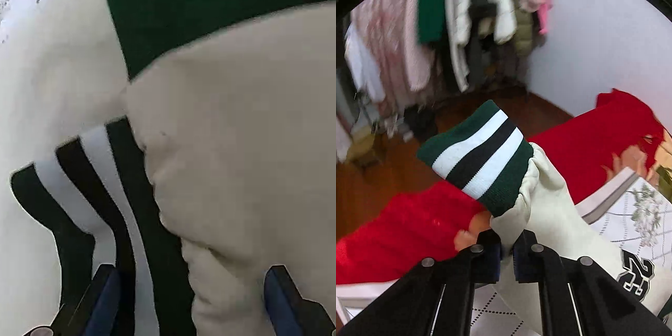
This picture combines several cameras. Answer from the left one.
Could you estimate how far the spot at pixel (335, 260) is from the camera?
Around 0.10 metres.
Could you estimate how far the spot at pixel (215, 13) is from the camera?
Around 0.12 metres.
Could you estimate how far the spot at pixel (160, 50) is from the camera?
Around 0.14 metres.
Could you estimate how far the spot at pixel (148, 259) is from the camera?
Around 0.12 metres.
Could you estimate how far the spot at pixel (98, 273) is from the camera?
Around 0.11 metres.
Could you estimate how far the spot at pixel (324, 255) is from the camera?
Around 0.10 metres.
